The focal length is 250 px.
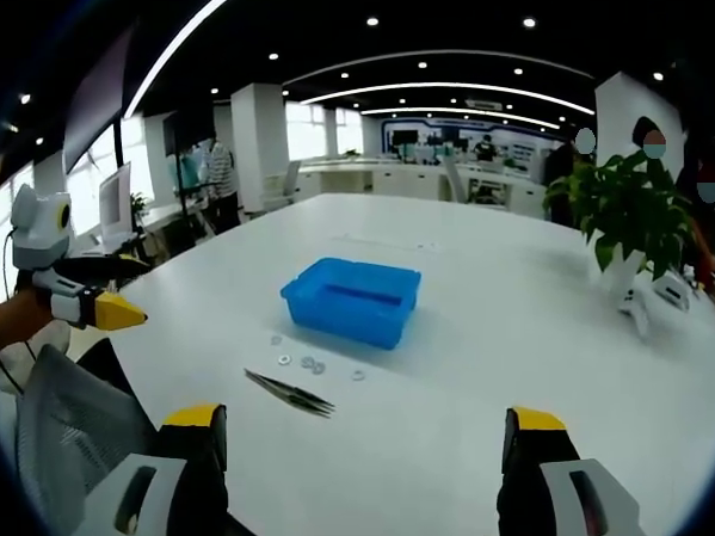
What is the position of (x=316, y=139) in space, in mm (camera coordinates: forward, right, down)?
(5523, -990, -3146)

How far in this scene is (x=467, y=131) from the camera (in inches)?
178.75

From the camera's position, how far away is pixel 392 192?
2778mm

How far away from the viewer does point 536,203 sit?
1.982 metres

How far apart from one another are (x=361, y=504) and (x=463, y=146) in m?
5.726

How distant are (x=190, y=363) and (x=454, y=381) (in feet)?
1.119

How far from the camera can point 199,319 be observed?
14.47 inches

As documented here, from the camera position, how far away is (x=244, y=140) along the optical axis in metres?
3.466

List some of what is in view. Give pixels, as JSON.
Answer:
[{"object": "small white obj", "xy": [647, 296]}]

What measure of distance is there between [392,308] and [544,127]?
5956 mm

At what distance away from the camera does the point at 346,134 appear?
564.5cm

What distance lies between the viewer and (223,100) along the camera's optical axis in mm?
3388

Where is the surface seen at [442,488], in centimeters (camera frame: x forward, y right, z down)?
(13.8, 6.9, 17.9)

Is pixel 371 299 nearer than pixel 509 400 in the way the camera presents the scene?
No

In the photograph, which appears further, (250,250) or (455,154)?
(455,154)

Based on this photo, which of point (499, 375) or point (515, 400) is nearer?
point (515, 400)

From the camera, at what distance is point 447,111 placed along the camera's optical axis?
15.168 feet

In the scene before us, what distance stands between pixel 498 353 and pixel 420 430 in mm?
149
